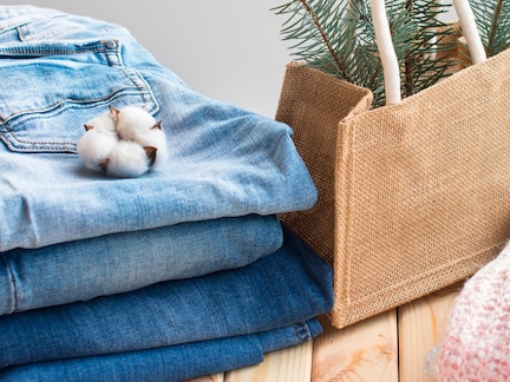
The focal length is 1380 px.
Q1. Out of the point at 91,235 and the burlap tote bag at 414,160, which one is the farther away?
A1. the burlap tote bag at 414,160

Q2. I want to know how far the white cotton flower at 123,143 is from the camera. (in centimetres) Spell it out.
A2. ninety-four centimetres

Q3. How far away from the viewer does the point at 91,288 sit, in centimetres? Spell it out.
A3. ninety centimetres

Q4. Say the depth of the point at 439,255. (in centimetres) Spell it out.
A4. one hundred five centimetres

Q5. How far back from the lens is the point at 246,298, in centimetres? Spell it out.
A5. ninety-six centimetres

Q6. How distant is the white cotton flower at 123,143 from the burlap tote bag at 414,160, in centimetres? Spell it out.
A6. twenty-two centimetres

